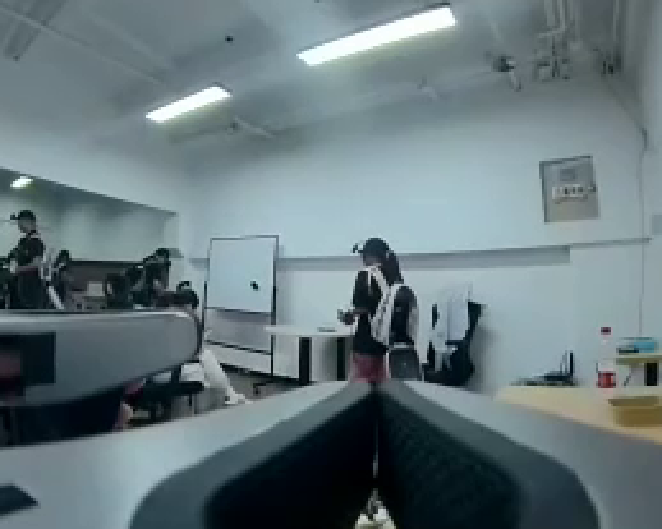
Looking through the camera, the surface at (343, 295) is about 413 centimeters away.
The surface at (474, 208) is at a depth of 337 centimeters.
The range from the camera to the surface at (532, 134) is 306 centimeters.
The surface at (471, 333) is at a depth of 320 centimeters.
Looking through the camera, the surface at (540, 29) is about 256 centimeters away.
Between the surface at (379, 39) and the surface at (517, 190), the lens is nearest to the surface at (379, 39).
